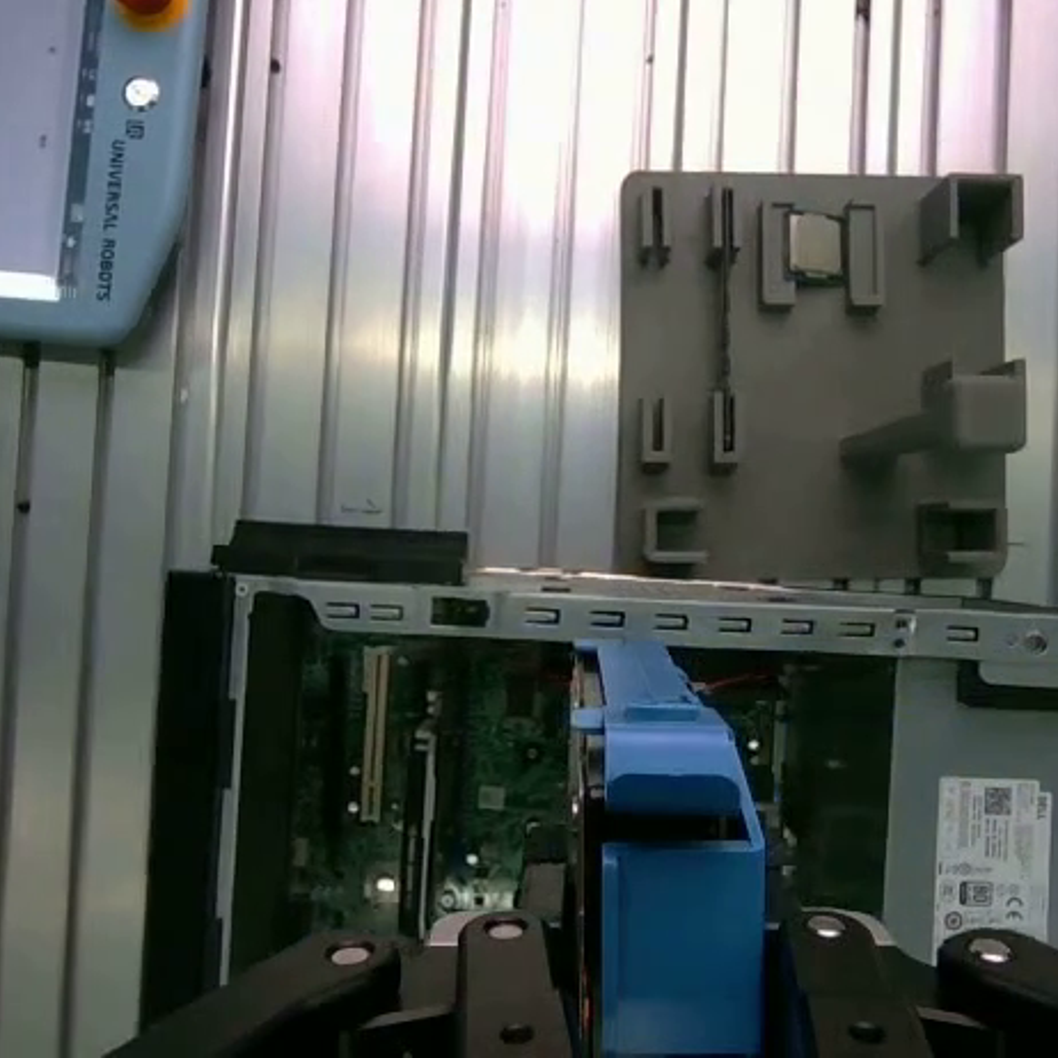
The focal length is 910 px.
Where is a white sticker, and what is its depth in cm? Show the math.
Pixel: (995, 823)
Endpoints: (938, 860), (1048, 865)
Apparent span = sqrt((1048 - 938)**2 + (865 - 860)**2) = 110 px
True span ~ 4.1 cm
Depth = focal length * true span / apparent span = 910 * 4.1 / 110 = 33.9 cm
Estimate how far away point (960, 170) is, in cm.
50.1
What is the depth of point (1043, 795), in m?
0.332
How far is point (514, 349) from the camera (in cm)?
48.9
